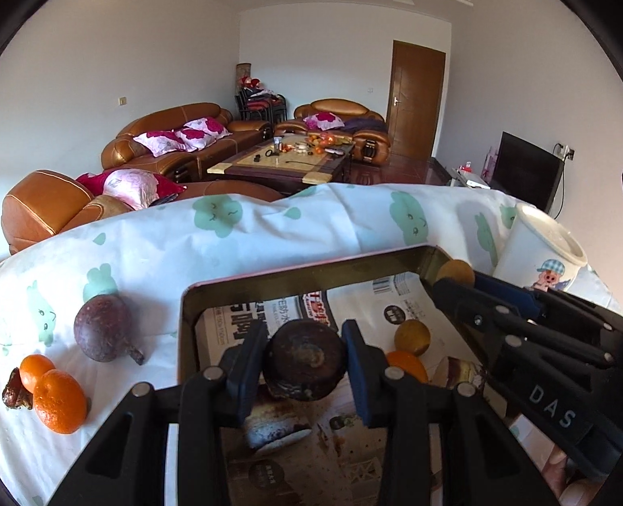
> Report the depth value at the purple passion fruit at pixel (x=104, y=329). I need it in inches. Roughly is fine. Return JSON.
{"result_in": 4}
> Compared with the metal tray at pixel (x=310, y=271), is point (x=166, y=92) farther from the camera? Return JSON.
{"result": true}
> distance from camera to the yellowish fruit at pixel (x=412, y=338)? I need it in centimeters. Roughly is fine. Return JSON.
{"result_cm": 15}
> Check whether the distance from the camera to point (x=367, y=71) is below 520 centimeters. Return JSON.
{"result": true}
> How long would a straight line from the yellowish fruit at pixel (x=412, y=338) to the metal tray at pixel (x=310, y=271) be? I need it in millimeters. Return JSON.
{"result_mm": 82}
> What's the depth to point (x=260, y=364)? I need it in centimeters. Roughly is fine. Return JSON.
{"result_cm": 9}
